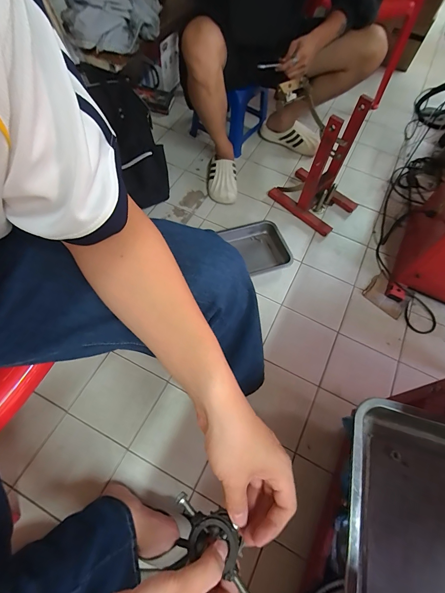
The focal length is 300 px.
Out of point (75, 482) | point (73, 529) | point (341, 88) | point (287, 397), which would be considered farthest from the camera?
point (341, 88)

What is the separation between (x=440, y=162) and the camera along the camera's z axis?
1.339m

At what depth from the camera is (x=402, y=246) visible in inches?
43.87

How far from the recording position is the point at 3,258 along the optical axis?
1.175ft

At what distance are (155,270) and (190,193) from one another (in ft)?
3.091

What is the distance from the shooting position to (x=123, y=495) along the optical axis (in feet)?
2.215

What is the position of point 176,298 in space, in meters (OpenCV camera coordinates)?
(-0.048, 0.002, 0.315)

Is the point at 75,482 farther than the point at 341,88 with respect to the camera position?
No

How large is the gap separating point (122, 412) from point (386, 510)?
2.115ft

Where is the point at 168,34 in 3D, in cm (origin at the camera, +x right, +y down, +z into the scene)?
(-20.4, -98.5, 116.4)

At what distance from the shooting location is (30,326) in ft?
1.284

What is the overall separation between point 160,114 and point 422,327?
4.293 ft

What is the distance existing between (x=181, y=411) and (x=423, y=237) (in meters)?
0.958

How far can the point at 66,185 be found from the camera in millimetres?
261

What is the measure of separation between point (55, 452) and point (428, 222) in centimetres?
129.0

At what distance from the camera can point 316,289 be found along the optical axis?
103.4 cm

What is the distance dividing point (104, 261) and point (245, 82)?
1028 mm

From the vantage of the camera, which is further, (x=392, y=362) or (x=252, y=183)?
(x=252, y=183)

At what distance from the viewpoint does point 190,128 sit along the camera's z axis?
1326 mm

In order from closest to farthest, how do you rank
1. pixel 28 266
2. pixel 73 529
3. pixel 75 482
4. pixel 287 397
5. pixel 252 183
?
pixel 28 266
pixel 73 529
pixel 75 482
pixel 287 397
pixel 252 183

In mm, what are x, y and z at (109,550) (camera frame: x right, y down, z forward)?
(-203, 460, 526)

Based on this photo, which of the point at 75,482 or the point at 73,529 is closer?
the point at 73,529

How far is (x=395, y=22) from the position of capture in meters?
1.218
